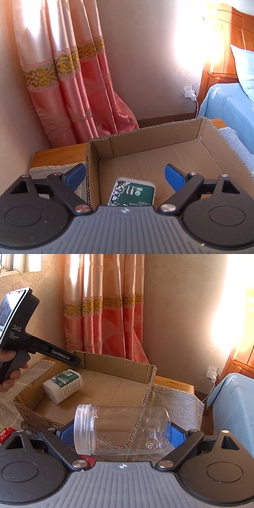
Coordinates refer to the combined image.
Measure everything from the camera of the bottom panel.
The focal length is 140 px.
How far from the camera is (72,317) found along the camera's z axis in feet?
1.670

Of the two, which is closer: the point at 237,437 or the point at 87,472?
the point at 87,472

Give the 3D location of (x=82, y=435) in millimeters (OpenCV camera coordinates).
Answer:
(-37, 45, 110)

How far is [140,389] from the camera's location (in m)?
0.393

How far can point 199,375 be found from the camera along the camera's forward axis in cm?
110.2

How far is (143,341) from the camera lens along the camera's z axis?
1.077m

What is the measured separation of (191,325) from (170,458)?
1.051 meters

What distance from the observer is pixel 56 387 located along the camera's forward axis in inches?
11.80

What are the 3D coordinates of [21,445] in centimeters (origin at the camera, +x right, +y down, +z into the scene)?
(-6.8, 4.1, 6.8)

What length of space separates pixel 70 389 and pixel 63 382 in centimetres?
2.2

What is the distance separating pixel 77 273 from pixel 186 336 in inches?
32.93

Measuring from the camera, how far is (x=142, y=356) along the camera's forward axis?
3.290 feet

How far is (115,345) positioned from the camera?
0.775 metres

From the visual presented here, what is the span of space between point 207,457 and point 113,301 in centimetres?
70.6

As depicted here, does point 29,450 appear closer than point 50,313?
Yes

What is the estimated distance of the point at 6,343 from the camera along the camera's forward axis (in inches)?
4.98

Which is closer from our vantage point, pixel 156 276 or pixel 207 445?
pixel 207 445
